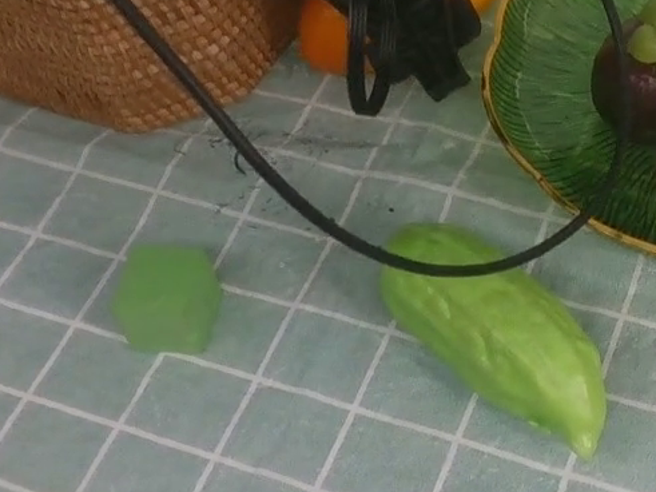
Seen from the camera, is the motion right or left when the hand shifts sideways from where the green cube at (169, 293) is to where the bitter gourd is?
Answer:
Right.
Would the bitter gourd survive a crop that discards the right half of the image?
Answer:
No.
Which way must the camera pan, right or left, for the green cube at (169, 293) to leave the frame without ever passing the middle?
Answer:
Right.
